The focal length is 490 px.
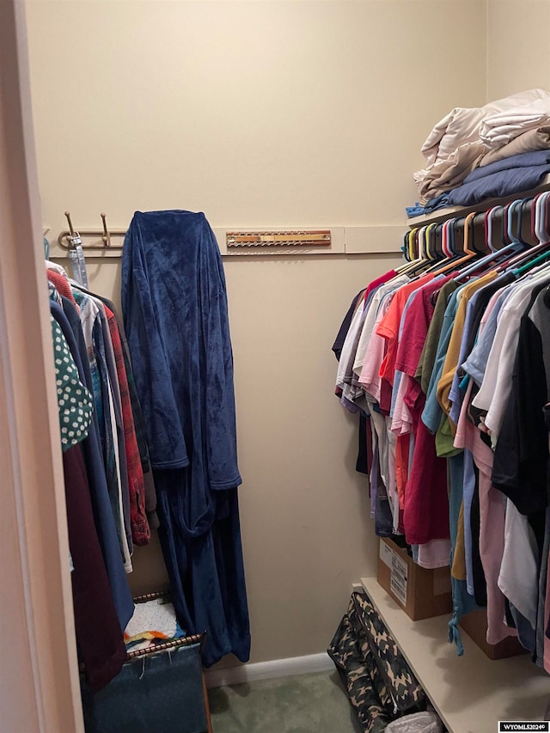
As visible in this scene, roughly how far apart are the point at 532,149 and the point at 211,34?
3.74 feet

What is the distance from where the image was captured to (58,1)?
1.58 metres

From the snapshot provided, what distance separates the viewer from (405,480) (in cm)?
146

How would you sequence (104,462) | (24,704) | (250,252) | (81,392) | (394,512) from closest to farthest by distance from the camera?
(24,704), (81,392), (104,462), (394,512), (250,252)

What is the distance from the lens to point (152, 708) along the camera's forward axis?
147cm

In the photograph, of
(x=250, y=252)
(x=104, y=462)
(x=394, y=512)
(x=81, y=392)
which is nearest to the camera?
(x=81, y=392)

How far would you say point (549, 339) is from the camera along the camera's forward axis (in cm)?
96

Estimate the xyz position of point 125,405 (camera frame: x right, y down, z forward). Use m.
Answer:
(-0.44, 0.11, 1.43)

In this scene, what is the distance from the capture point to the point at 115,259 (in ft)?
5.62

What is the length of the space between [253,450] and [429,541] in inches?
28.6

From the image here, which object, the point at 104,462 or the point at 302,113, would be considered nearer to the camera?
the point at 104,462

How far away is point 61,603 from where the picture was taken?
472mm

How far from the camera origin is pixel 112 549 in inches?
42.3

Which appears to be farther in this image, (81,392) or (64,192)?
(64,192)

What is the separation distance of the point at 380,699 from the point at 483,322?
1.32 metres

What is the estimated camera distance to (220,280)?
1.69 meters

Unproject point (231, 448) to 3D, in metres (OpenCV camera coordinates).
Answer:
(-0.15, 0.28, 1.67)

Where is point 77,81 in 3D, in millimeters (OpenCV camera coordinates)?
(-650, -940, 1622)

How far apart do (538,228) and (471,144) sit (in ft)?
1.49

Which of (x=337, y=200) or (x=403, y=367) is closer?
(x=403, y=367)

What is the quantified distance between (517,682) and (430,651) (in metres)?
0.25

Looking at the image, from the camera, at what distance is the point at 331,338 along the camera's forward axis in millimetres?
1893

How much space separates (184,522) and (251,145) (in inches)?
52.7
